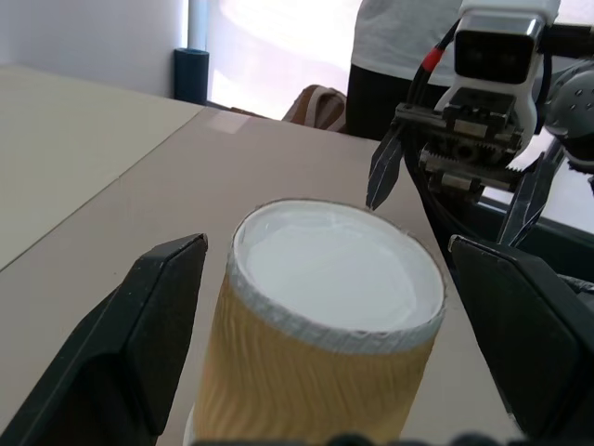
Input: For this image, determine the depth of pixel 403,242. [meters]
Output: 0.108 meters, roughly.
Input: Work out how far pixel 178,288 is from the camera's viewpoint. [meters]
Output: Approximately 0.078 meters.
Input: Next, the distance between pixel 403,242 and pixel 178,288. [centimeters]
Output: About 6.4 centimeters.
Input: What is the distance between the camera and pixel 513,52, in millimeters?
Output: I'd say 212 millimeters.
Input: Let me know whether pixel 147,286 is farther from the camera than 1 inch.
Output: Yes.
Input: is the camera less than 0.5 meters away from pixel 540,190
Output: Yes.
